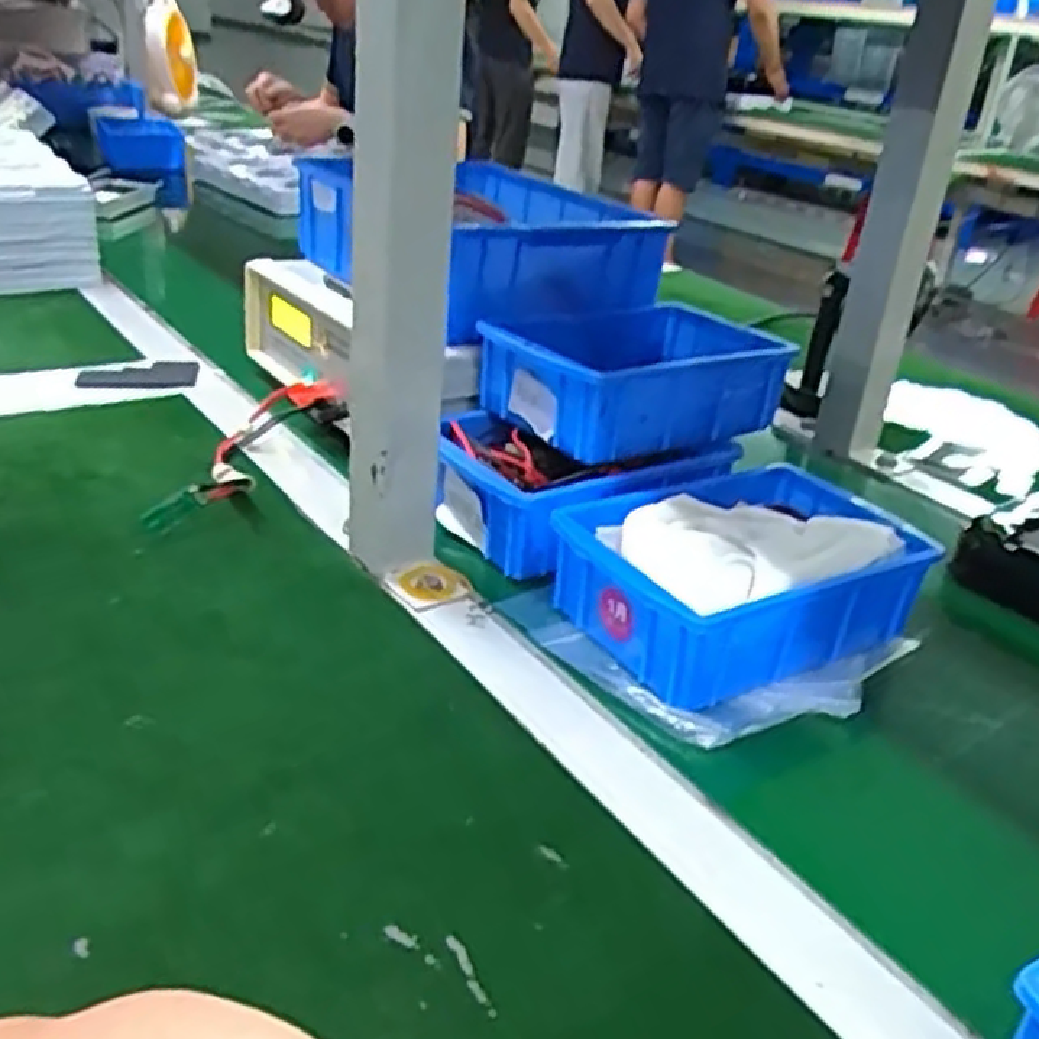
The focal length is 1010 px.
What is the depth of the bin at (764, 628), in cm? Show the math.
Opposite edges: (569, 621), (940, 544)
Physical span ~ 22.8 cm
Span in pixels = sqrt((940 - 569)**2 + (621 - 544)**2) = 379 px
Distance from the camera = focal length * physical span / span in pixels = 1010 * 22.8 / 379 = 60.8 cm
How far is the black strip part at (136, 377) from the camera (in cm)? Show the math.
Opposite edges: (76, 375), (197, 375)
Physical span ~ 10.5 cm
Span in pixels = 197 - 76 = 121 px
Distance from the camera = focal length * physical span / span in pixels = 1010 * 10.5 / 121 = 87.6 cm
